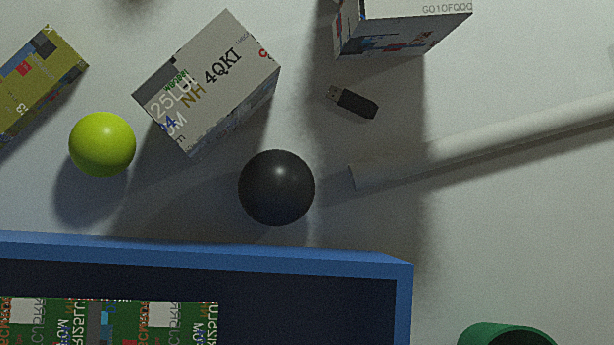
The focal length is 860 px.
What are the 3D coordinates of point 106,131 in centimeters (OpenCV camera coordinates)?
(-16.6, -3.4, 70.6)

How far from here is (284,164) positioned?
2.328 feet

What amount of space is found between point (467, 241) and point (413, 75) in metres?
0.159

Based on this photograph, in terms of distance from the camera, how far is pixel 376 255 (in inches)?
27.28

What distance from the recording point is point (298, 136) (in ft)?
2.531

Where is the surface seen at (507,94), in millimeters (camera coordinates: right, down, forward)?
(183, -72, 786)

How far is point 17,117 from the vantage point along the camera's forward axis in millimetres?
719

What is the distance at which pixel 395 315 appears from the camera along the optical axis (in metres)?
0.601

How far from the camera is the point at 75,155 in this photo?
2.333ft

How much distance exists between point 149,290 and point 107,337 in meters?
0.177

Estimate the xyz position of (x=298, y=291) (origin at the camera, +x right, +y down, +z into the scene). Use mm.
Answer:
(-8, 106, 763)

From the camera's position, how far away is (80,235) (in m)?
0.731

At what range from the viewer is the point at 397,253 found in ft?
2.539

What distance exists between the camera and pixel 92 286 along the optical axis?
2.463 ft
